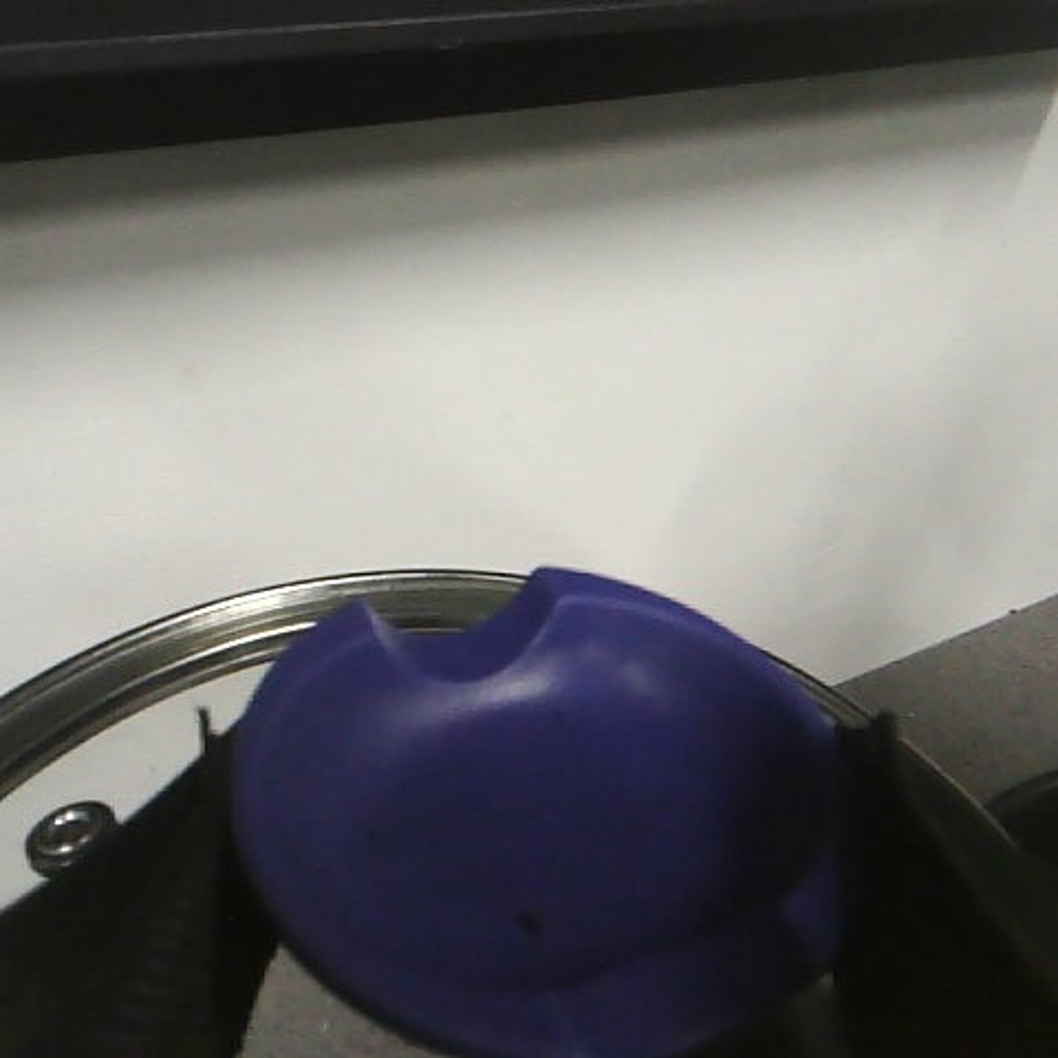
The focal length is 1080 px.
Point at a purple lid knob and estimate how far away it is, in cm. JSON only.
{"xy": [536, 832], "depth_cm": 10.2}
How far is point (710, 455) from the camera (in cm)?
44.6
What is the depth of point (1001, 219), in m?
0.47
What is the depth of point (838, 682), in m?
0.56
